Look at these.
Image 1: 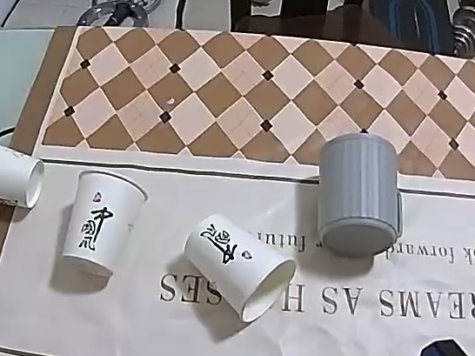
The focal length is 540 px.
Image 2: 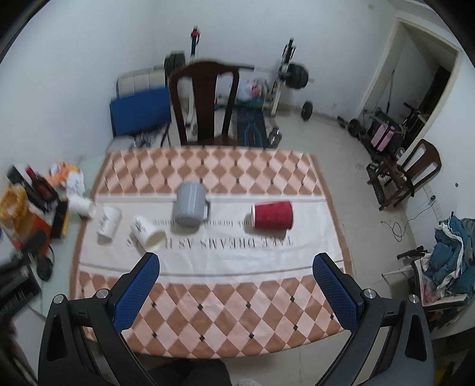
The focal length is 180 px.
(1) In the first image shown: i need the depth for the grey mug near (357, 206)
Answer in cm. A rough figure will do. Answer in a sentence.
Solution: The range from the camera to the grey mug near (357, 206) is 48 cm.
